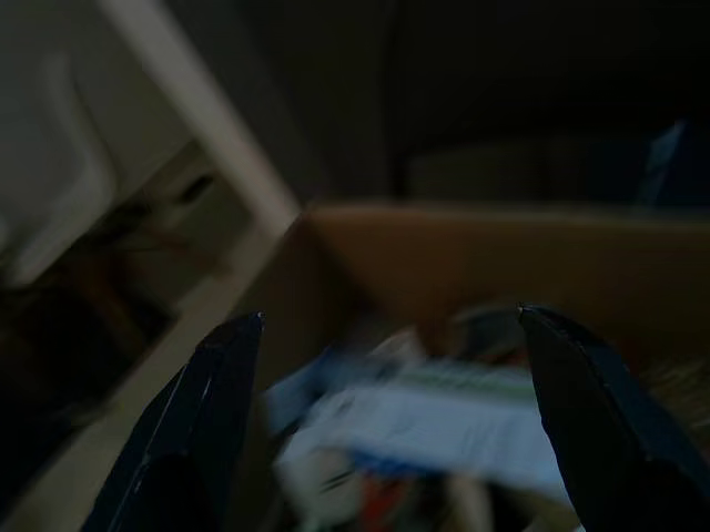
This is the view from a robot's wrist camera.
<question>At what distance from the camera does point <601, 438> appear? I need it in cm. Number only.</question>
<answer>7.5</answer>
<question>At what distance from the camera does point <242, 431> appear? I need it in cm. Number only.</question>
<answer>9.2</answer>
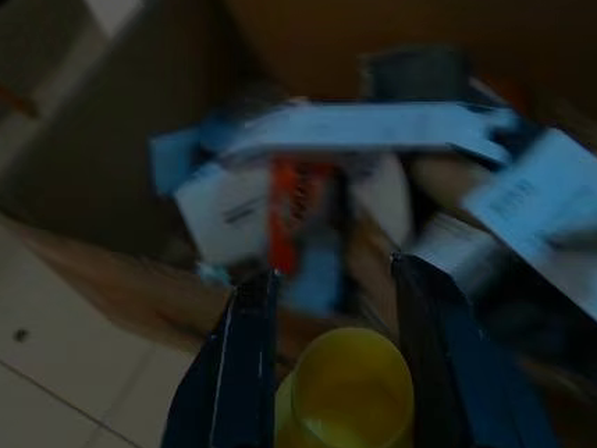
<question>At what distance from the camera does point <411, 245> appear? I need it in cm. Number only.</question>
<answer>27.4</answer>
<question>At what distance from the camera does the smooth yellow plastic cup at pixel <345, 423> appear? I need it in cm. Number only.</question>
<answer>9.3</answer>
